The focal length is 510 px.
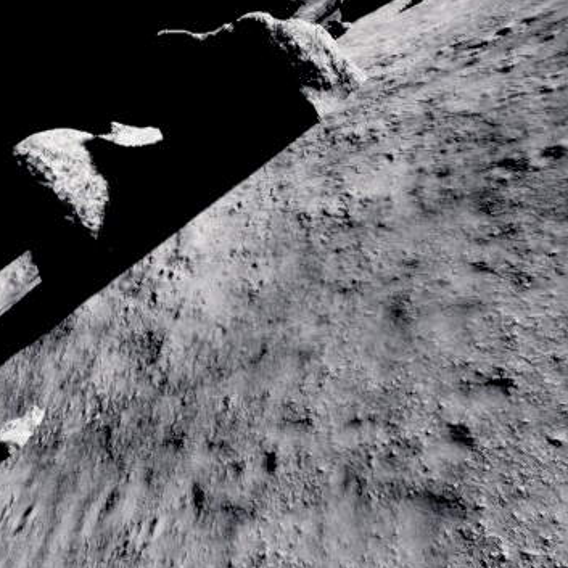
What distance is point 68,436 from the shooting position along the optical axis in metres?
16.8

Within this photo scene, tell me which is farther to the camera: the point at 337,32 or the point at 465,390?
the point at 337,32

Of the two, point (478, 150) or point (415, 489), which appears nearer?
point (415, 489)

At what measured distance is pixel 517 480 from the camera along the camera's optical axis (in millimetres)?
6304

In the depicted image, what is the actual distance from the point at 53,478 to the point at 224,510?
810 cm

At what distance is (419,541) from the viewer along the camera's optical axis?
21.5 feet

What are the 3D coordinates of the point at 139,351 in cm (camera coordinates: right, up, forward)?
(-517, -253, 1891)

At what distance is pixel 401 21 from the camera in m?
46.7

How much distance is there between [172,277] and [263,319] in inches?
336

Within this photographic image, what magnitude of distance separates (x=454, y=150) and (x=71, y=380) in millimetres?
15851

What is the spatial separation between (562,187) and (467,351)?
4.49m

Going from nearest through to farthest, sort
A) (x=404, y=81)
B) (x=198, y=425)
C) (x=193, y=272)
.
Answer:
(x=198, y=425) < (x=193, y=272) < (x=404, y=81)

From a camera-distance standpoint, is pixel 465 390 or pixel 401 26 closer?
pixel 465 390

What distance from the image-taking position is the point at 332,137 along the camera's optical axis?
80.2ft

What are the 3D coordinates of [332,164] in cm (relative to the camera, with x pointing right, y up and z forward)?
(202, 465, 2149)

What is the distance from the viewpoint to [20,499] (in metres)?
15.4

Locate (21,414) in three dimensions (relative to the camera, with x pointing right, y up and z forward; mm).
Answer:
(-9973, -5089, 20065)

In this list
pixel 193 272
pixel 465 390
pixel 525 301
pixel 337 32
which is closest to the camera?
pixel 465 390

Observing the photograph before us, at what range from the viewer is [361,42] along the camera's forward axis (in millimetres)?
46950

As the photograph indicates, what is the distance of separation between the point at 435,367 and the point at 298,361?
3985mm

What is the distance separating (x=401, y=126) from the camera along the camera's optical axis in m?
20.0

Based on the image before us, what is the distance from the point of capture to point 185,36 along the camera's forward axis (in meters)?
27.3

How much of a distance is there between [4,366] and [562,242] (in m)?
24.6
